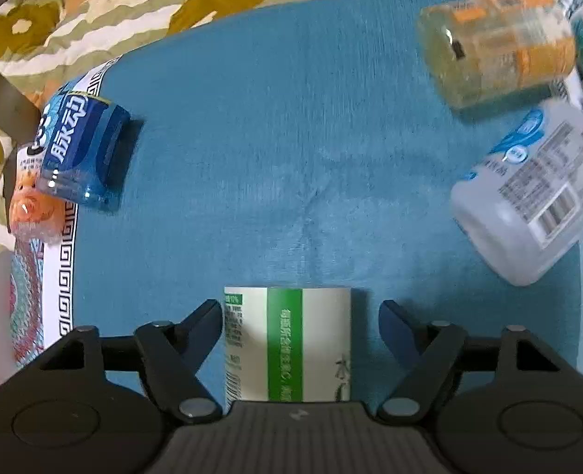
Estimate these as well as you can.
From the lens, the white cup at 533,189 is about 0.109 m away.
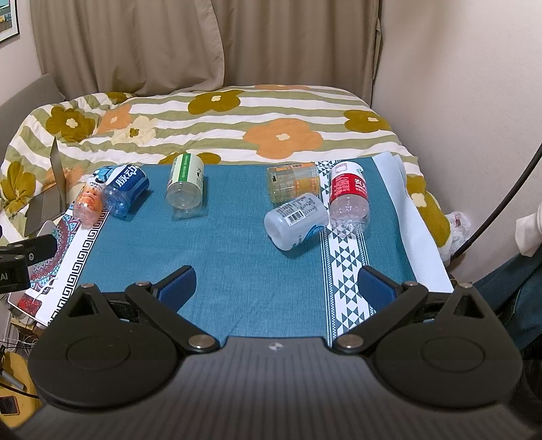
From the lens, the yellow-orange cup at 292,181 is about 0.390 m away.
